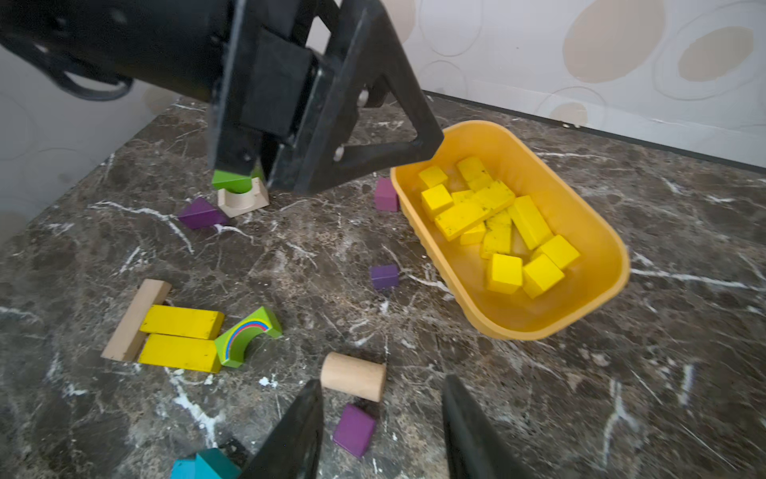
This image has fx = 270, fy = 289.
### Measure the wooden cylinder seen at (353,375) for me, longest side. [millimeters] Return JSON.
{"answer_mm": 62}

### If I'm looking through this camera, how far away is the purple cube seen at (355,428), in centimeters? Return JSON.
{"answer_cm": 23.4}

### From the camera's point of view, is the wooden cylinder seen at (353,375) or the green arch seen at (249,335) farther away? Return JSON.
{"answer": "green arch"}

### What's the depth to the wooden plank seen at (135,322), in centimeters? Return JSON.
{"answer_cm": 31.8}

